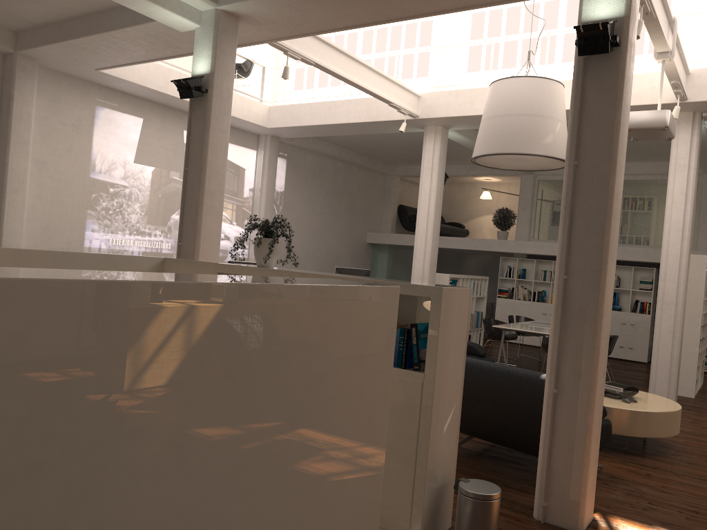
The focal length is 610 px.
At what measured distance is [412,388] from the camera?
4.51 meters

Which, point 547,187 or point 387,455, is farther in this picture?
point 547,187

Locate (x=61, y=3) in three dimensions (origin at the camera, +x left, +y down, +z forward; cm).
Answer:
(417, -373, 874)

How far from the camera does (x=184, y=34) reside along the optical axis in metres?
8.59

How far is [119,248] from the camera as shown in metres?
12.5

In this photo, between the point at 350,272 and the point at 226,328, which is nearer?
the point at 226,328

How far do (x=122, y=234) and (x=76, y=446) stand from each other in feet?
36.7

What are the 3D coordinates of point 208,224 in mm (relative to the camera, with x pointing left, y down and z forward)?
(1823, -507, 7680)

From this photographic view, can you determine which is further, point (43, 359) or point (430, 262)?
point (430, 262)

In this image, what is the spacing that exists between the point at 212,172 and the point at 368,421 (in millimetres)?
4868

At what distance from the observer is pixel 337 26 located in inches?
307

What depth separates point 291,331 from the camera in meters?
3.02

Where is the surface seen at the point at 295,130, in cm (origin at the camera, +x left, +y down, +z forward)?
(138, -321, 1465)

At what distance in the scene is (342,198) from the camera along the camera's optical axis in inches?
745

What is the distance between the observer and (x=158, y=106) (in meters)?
13.0

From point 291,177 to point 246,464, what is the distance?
47.4ft

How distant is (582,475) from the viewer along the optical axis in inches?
195

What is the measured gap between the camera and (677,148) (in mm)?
10314

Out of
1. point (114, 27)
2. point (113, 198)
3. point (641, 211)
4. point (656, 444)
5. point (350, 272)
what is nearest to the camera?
point (656, 444)

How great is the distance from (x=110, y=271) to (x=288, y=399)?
104 cm

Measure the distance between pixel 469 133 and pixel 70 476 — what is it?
13.1 m

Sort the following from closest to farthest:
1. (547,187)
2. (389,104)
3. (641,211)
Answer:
(389,104) → (641,211) → (547,187)

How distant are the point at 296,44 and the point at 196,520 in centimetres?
783
